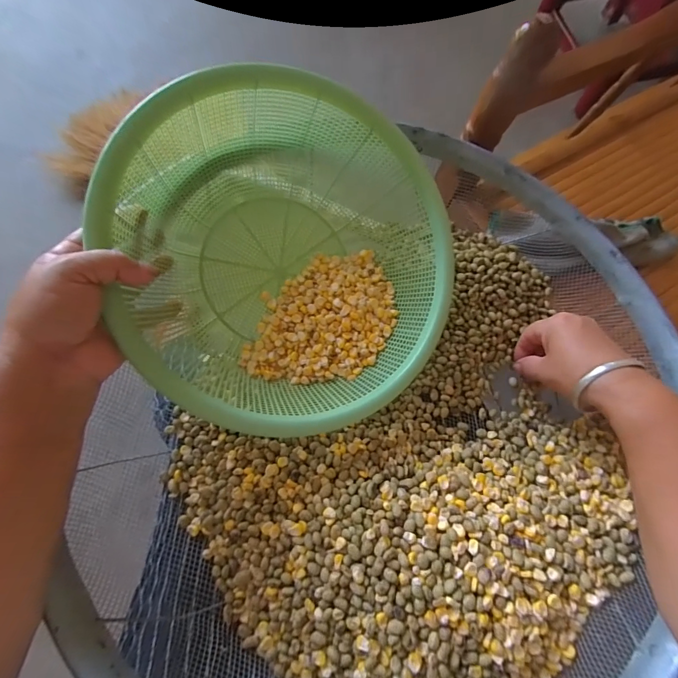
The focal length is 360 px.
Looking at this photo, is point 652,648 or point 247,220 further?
point 247,220

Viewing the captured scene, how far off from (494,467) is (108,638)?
0.30m

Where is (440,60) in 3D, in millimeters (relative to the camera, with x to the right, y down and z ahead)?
(386, -1062, 1365)

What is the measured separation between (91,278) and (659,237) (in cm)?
67.6

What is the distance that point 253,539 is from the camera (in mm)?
294

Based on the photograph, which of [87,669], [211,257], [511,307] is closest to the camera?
[87,669]

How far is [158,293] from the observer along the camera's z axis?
1.054ft

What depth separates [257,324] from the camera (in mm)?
362

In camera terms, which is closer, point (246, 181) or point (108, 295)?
point (108, 295)

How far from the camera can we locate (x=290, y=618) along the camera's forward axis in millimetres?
273

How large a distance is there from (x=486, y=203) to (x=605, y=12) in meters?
1.24

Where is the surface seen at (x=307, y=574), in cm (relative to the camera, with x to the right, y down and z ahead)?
(-2.4, 18.0, 27.4)

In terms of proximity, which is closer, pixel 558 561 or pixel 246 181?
pixel 558 561

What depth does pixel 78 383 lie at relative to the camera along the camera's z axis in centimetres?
22.4

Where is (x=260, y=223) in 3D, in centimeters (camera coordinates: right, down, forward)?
(-8.1, -11.9, 36.8)

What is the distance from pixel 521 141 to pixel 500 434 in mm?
1073

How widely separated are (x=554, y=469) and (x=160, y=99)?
43.7cm

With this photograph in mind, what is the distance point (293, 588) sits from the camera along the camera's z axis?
0.28 metres

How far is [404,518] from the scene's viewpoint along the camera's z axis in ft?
0.93

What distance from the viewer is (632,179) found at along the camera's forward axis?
0.56m

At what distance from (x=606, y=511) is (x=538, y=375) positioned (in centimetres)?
12.2

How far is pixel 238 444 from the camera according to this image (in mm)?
333

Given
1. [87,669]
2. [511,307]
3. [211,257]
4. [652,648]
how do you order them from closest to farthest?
[87,669]
[652,648]
[211,257]
[511,307]
